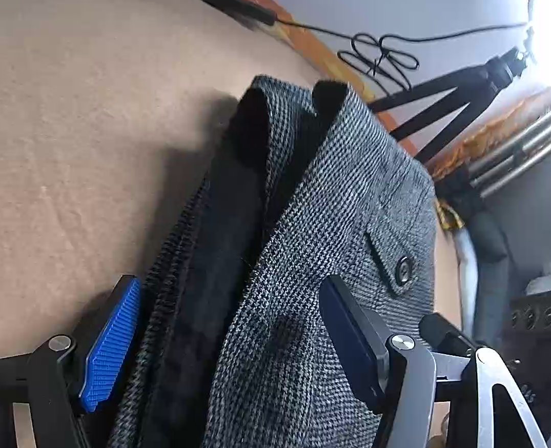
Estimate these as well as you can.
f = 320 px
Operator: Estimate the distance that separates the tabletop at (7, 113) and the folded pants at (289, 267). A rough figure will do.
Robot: about 0.14 meters
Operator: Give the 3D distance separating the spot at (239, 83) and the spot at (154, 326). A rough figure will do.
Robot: about 0.17 meters
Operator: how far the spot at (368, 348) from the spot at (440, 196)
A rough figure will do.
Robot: about 0.42 meters
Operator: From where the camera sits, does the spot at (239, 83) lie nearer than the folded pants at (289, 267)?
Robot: nope
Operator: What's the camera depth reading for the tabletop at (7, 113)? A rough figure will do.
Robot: about 0.09 meters
